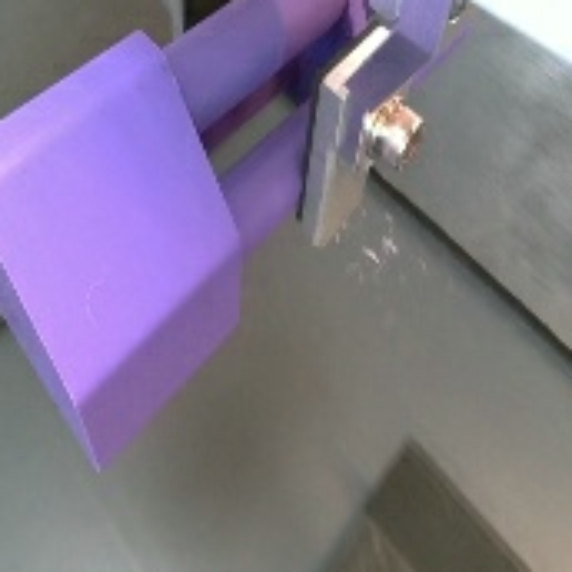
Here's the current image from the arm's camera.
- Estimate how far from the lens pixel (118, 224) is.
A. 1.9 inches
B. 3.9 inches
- B.
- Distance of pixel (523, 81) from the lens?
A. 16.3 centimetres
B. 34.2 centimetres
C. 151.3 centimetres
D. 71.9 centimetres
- B.
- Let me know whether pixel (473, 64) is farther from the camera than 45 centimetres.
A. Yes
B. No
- B.
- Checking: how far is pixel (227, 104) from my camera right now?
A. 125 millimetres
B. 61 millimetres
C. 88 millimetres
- A.
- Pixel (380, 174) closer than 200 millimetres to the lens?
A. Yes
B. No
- B.
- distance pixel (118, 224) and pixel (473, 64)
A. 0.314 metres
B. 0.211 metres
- A.
